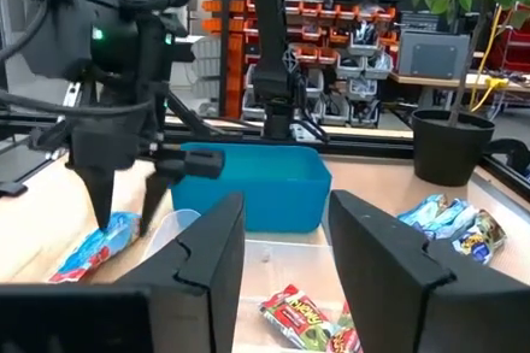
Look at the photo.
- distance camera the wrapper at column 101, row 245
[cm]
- about 36.9 cm
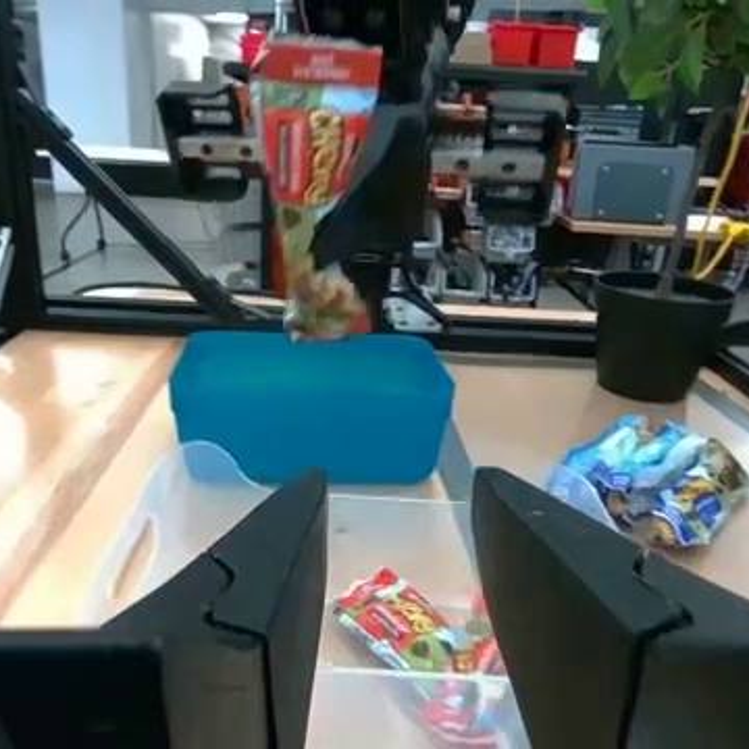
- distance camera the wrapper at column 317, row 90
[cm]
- about 22.8 cm
